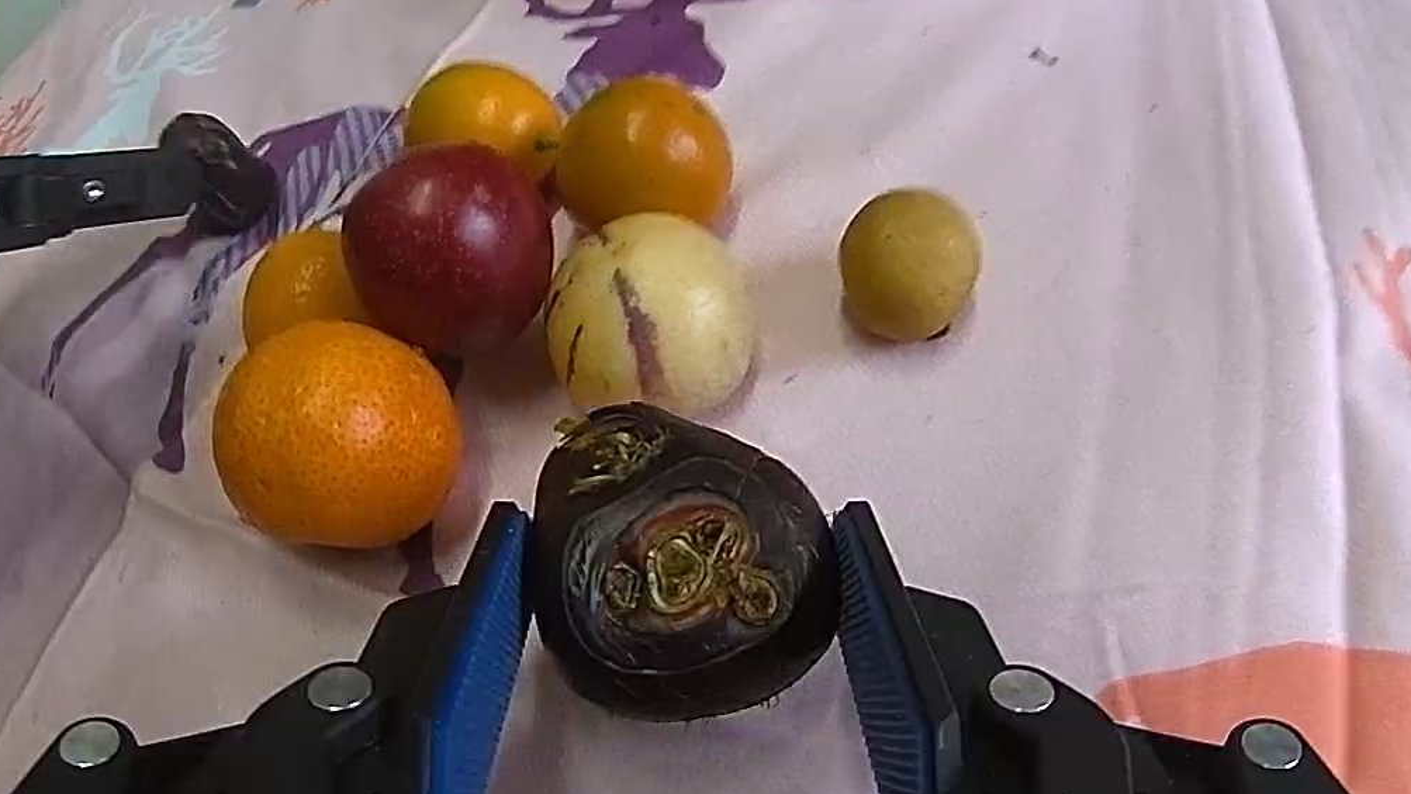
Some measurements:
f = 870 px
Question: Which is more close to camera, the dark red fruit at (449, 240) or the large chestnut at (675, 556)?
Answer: The large chestnut.

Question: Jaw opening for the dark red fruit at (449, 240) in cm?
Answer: Approximately 3.8 cm.

